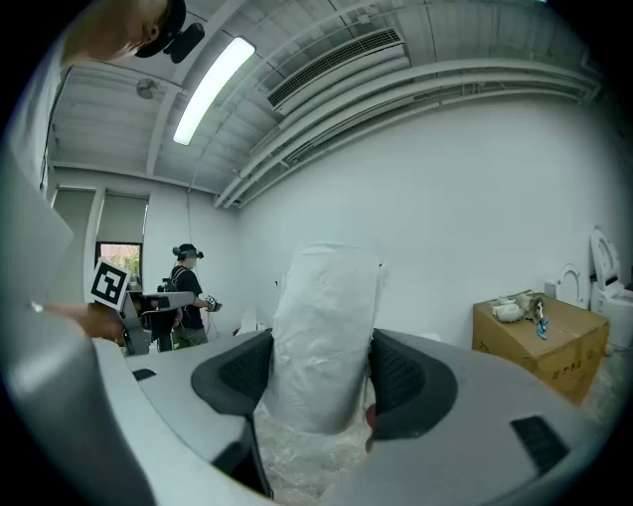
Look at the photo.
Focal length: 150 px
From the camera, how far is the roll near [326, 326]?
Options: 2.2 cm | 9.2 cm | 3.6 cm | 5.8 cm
9.2 cm
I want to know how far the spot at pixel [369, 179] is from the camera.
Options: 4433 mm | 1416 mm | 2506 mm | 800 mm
1416 mm
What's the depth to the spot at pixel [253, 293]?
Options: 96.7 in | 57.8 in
96.7 in
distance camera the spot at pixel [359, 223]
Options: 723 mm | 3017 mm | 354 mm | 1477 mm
1477 mm
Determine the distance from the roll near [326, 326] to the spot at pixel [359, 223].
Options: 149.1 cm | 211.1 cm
149.1 cm
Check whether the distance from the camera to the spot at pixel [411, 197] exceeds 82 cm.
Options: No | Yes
Yes
